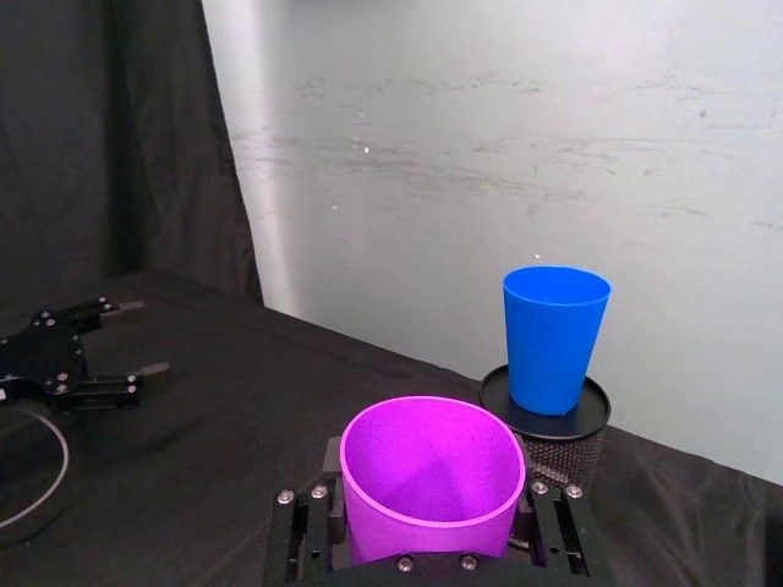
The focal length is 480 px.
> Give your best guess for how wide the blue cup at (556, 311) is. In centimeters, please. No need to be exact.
Probably around 5 centimetres.
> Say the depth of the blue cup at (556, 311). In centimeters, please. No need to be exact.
27 centimetres.
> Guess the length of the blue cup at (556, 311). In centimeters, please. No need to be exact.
Probably 10 centimetres.
